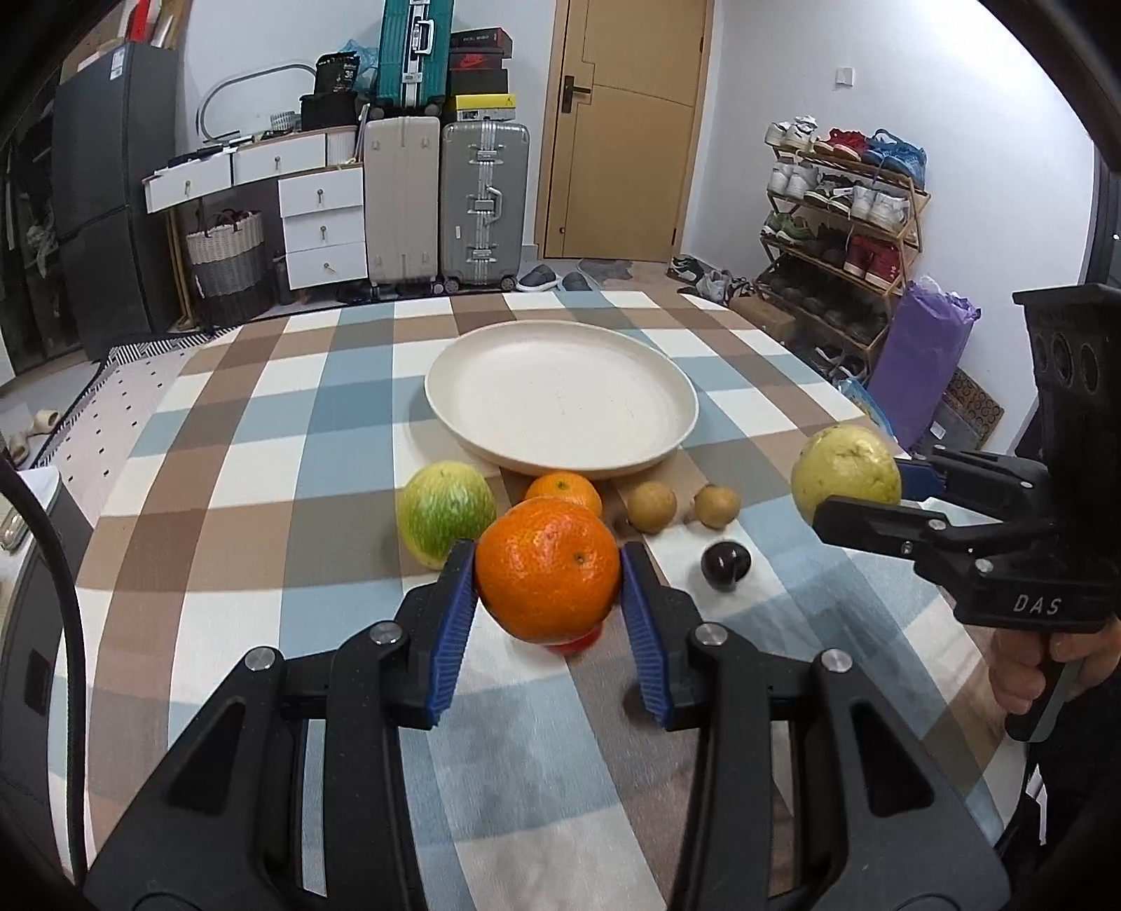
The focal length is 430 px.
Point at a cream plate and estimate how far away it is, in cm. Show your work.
Location: (543, 396)
Edges: (426, 392), (698, 405)
Span in pixels = √((698 - 426)² + (405 - 392)²) = 272 px
True span ≈ 22.3 cm
Depth = focal length × true span / span in pixels = 430 × 22.3 / 272 = 35.3 cm
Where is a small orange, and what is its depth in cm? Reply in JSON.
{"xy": [546, 564], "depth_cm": 11.1}
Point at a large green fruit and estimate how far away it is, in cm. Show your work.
Location: (445, 504)
Edges: (403, 541), (482, 476)
Span in pixels = √((482 - 403)² + (541 - 476)²) = 102 px
True span ≈ 5.4 cm
Depth = focal length × true span / span in pixels = 430 × 5.4 / 102 = 22.8 cm
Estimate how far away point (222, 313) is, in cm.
160.1
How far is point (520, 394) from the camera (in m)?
0.376
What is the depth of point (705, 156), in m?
2.574
